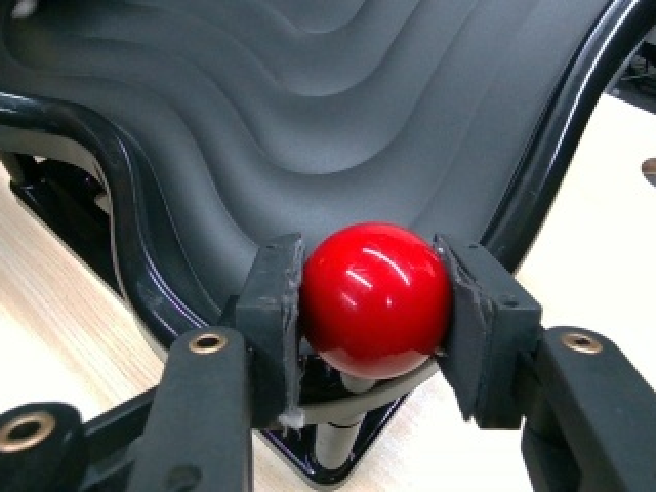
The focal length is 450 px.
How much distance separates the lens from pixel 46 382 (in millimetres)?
216

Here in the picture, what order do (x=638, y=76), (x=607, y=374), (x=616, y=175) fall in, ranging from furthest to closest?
(x=638, y=76), (x=616, y=175), (x=607, y=374)

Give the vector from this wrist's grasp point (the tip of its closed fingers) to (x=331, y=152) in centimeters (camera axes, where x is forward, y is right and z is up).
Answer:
(5.3, -0.8, 4.3)

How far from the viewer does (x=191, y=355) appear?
0.07 m

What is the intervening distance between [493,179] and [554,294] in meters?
0.17

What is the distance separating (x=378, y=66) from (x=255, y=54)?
54 millimetres

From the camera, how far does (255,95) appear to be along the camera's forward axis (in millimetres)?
180

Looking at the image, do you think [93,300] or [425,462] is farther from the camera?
[93,300]

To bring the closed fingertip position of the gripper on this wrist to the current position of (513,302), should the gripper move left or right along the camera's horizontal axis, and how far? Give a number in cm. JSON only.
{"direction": "right", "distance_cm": 2.2}

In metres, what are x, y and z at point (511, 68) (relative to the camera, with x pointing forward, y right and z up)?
(0.140, 0.058, 0.056)

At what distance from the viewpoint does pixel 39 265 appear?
0.26 meters

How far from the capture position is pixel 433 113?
15.3 cm

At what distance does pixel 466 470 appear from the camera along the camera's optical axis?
0.673 feet

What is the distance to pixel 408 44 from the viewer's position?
0.531ft

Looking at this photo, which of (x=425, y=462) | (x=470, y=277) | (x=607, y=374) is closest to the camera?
(x=607, y=374)

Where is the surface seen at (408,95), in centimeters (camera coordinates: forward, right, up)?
(15.9, 2.9, 5.4)

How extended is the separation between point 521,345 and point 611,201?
0.32 m

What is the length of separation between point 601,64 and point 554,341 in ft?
0.31

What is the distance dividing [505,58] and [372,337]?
0.11 m

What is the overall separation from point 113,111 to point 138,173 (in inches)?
2.00

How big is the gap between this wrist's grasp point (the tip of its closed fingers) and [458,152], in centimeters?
6.2

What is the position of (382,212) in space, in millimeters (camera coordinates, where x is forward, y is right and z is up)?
(153, 19, 12)

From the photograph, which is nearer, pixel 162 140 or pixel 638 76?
pixel 162 140

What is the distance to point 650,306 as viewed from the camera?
27.0 cm

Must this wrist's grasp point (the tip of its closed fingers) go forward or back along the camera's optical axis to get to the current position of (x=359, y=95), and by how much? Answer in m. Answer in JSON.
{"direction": "forward", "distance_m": 0.054}

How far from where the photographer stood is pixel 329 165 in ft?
0.54

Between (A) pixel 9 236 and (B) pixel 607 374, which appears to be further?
(A) pixel 9 236
